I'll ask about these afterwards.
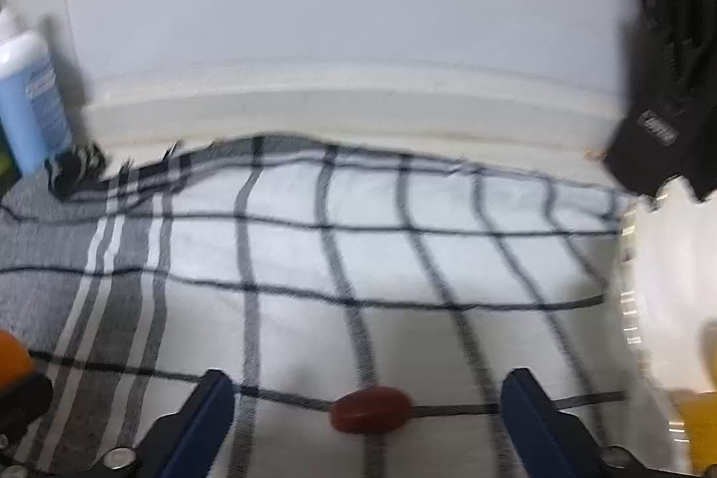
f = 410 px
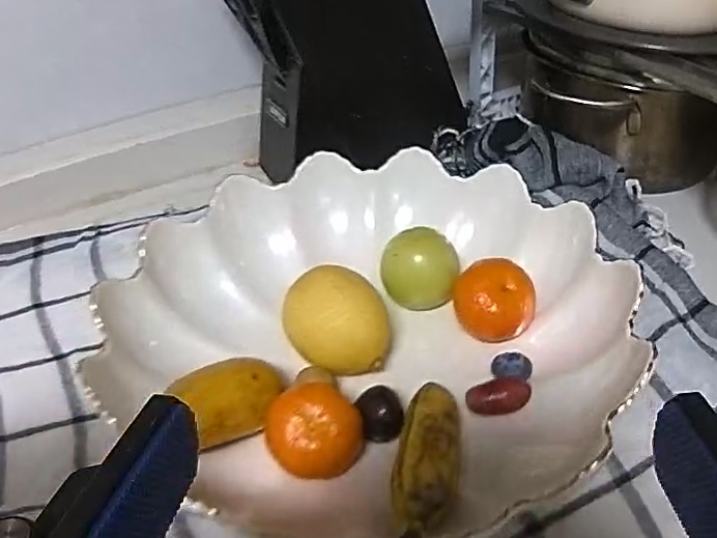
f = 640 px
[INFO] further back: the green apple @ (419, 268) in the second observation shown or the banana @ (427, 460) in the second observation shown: the green apple
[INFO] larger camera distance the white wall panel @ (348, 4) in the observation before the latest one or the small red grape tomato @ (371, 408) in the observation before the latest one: the white wall panel
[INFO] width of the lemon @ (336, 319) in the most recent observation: 0.054 m
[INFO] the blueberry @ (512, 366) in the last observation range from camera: 0.335 m
